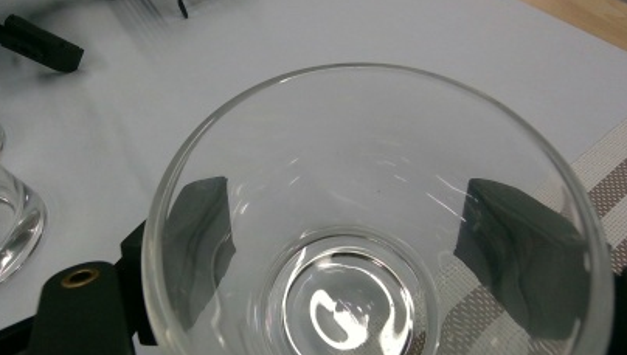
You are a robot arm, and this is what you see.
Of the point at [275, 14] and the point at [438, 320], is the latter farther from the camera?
no
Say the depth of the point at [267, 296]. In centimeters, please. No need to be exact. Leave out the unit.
11
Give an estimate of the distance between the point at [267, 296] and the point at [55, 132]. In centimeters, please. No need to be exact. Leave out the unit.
19
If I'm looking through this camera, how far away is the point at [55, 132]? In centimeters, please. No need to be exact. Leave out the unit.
21
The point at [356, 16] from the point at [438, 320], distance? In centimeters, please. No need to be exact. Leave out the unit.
23
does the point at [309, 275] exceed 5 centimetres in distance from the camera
yes
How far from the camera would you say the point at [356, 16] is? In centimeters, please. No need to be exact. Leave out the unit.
25
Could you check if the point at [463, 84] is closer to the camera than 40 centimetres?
yes
